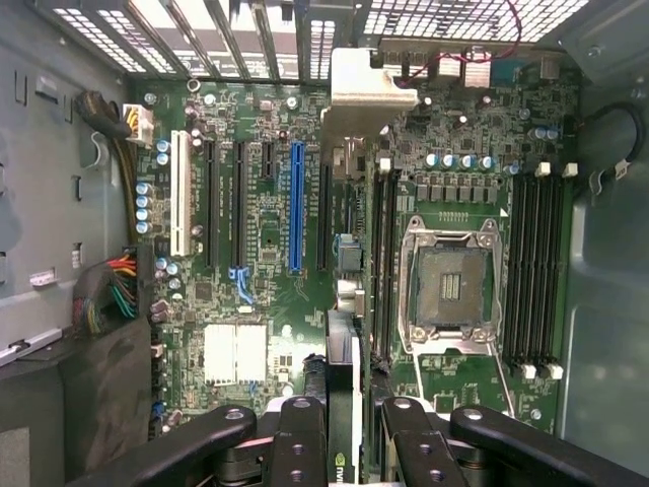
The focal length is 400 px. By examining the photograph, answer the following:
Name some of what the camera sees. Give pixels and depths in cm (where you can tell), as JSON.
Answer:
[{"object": "gpu", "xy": [342, 366]}, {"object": "green motherboard", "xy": [275, 233], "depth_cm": 29.1}, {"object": "CPU socket", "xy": [446, 279], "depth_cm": 29.7}]

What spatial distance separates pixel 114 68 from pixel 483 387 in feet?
1.140

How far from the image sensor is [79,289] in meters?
0.224

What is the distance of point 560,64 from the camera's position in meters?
0.269

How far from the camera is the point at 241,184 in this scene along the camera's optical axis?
282mm

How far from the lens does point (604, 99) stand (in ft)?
0.868

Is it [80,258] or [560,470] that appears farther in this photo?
[80,258]

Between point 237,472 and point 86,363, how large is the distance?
0.465ft

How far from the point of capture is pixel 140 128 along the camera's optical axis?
26.3 cm

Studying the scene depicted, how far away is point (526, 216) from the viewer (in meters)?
0.294

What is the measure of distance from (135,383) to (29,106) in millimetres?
164

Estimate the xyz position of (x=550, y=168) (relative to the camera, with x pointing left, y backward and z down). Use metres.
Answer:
(-0.161, -0.281, -0.056)

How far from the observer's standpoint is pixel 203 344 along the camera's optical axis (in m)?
0.295

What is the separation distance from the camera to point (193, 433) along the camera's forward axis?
0.092m

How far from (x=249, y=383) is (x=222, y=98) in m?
0.208

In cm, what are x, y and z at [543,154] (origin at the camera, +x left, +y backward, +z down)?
(-16.3, -29.4, -6.9)

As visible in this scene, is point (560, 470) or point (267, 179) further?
point (267, 179)

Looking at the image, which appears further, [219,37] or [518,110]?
[518,110]
